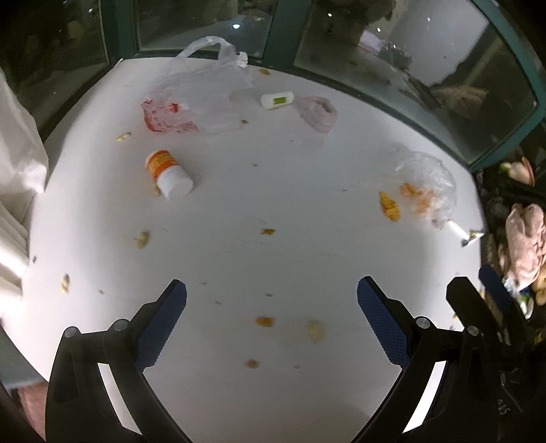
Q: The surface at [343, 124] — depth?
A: 16.0 inches
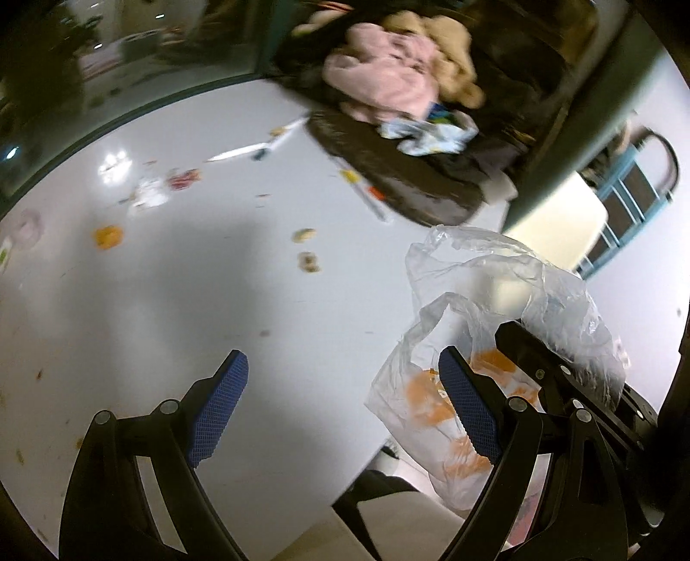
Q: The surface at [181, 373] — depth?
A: 9.3 inches
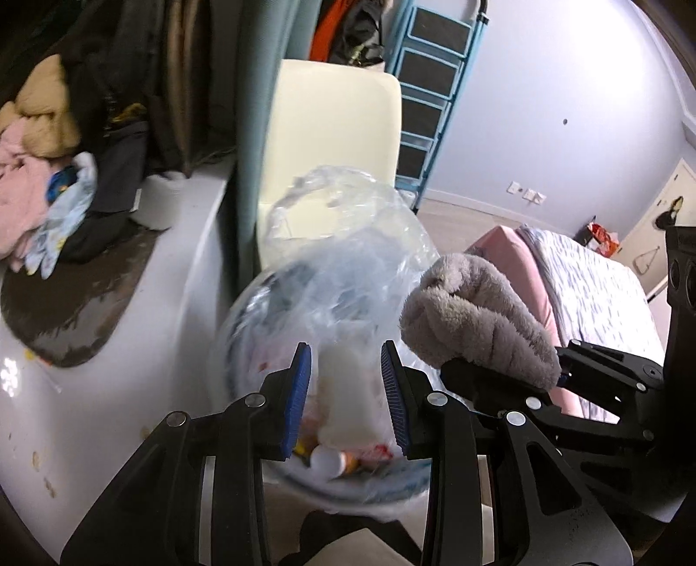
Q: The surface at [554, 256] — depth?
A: 29.8 inches
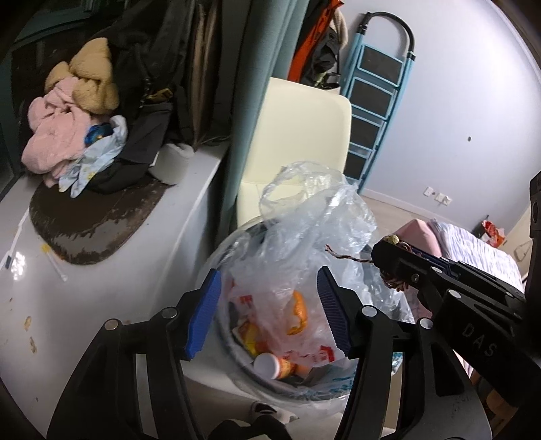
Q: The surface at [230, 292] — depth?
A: 8.4 inches
